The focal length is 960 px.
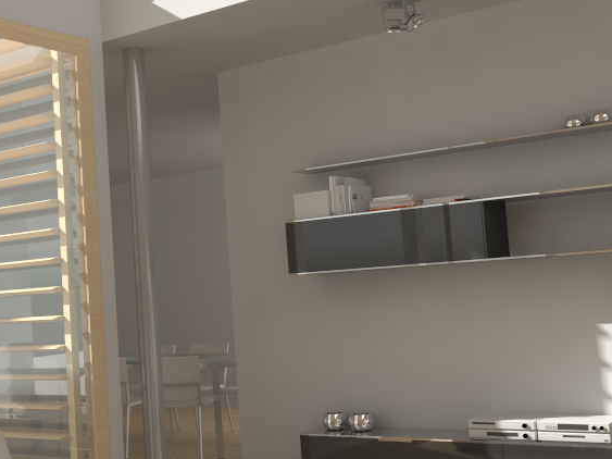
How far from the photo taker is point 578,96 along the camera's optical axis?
16.2 feet

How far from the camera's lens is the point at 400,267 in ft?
16.9

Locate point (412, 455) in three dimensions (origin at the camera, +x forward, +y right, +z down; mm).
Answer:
(5096, 550, 1173)

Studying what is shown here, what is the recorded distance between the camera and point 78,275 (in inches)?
196

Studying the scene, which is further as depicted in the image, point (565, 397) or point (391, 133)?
point (391, 133)

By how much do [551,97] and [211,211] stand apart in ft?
21.3

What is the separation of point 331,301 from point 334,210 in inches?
24.1

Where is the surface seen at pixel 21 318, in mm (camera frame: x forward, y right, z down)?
(4621, -1386, 432)

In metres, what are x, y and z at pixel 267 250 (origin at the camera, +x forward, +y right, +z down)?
(5.98, -0.24, 0.13)

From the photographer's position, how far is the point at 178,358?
7.36 meters

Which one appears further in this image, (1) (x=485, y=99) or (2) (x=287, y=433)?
(2) (x=287, y=433)

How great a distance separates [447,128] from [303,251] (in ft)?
3.43

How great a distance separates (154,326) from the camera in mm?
5333

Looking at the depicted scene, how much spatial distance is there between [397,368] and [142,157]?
6.10 ft

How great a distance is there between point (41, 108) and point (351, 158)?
5.98ft

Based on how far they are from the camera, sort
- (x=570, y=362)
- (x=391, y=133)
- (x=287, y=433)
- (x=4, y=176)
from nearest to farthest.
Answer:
1. (x=4, y=176)
2. (x=570, y=362)
3. (x=391, y=133)
4. (x=287, y=433)

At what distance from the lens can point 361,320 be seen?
561 cm

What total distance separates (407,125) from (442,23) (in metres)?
0.59

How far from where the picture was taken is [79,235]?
16.4 feet

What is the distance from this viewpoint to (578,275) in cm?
494

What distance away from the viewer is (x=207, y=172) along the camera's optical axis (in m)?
11.1

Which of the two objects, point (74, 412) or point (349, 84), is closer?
point (74, 412)

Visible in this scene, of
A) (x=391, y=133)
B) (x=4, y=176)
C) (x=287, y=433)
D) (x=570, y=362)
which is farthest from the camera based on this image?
(x=287, y=433)
